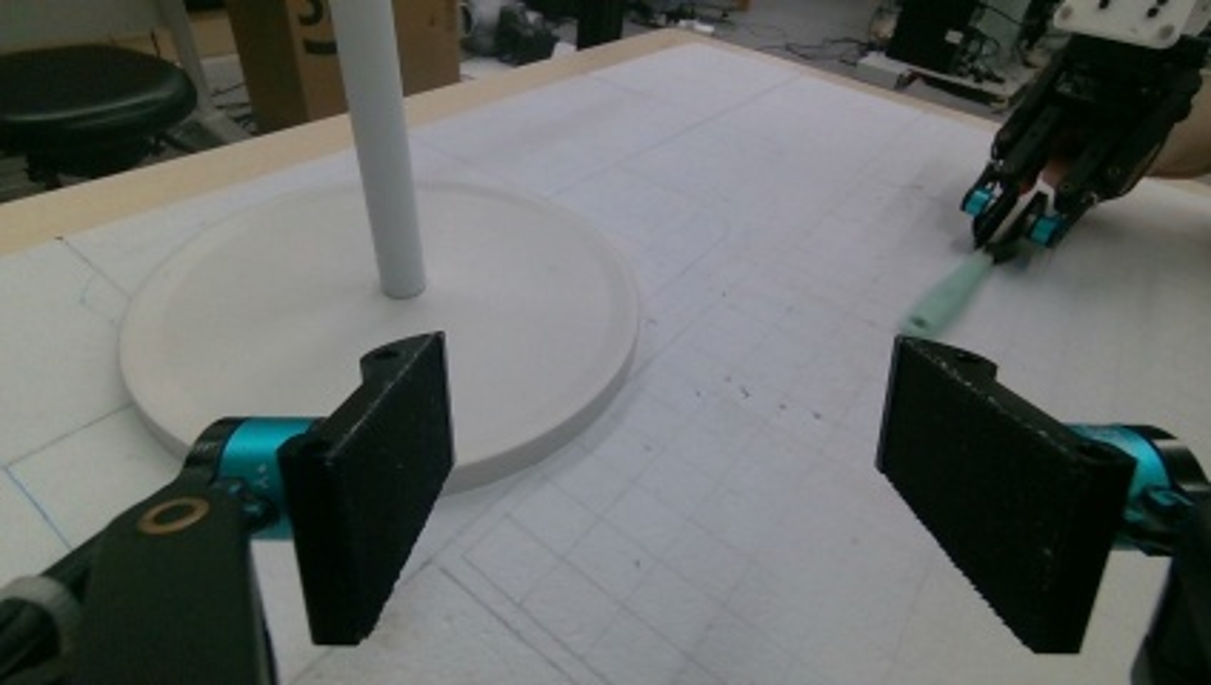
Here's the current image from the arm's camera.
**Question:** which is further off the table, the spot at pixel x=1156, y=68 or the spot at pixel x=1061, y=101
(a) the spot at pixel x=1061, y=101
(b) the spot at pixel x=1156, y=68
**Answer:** b

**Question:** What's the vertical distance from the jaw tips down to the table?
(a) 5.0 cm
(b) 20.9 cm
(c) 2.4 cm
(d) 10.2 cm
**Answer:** d

